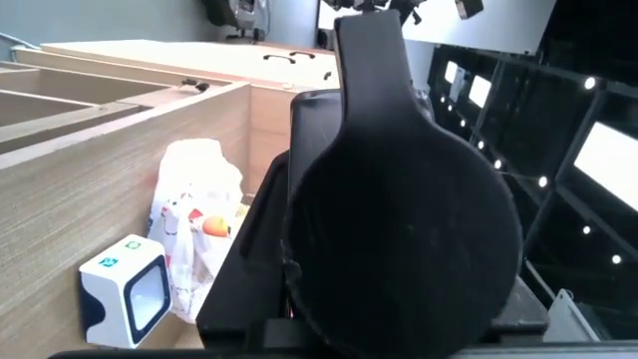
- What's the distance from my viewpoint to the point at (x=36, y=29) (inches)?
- about 38.1 in
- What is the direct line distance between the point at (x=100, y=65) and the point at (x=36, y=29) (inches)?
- about 11.5 in
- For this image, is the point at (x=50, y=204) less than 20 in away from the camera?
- yes
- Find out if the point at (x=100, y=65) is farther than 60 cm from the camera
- yes
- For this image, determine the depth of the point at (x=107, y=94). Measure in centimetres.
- about 85.2 cm
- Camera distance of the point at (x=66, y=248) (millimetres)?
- about 348 mm
